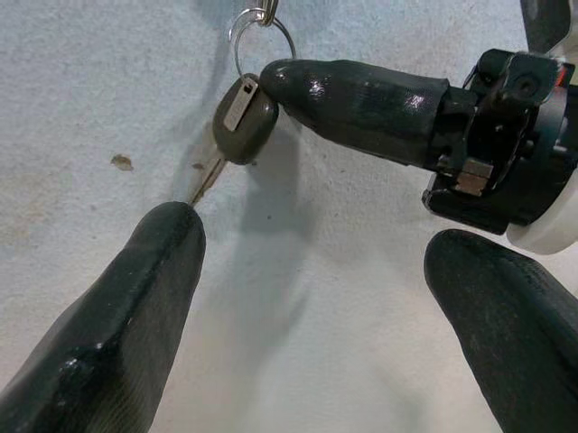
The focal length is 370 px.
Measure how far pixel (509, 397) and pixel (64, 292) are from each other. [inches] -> Roughly 7.8 in.
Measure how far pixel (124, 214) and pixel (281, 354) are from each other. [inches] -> Roughly 6.3 in.
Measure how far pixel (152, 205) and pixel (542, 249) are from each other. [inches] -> Roughly 6.7 in.
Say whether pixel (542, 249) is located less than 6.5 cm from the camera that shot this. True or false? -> false
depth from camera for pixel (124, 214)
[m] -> Approximately 0.181 m.
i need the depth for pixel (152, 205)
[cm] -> It's about 18.3 cm away.
